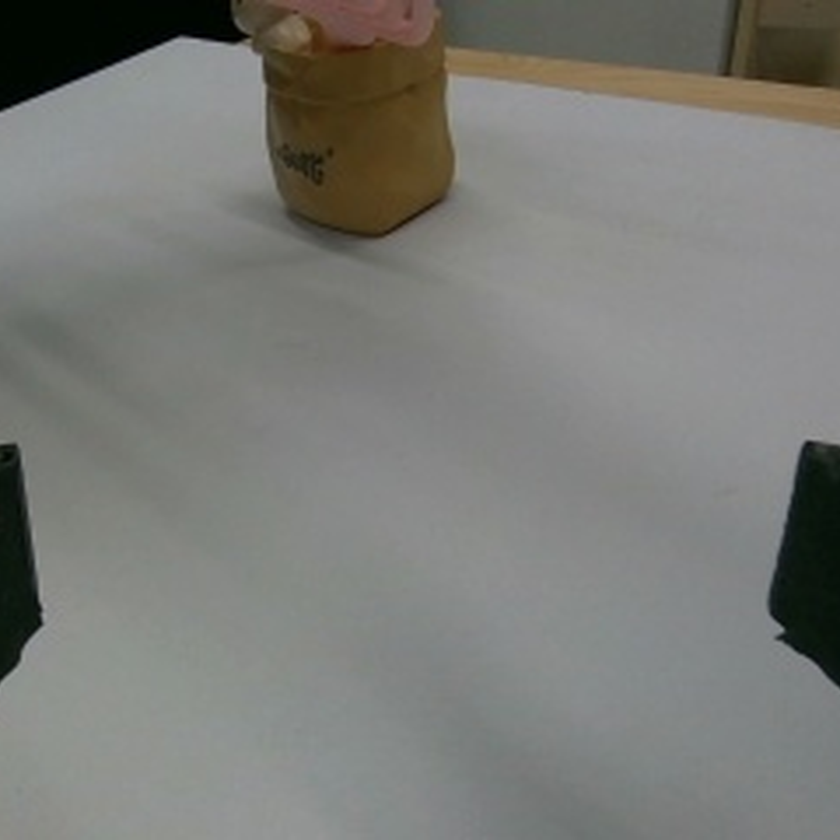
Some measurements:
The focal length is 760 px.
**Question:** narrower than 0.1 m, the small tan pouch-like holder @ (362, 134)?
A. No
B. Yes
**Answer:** B. Yes

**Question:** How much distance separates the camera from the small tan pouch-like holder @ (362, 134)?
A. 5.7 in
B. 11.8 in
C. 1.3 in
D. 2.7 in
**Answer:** B. 11.8 in

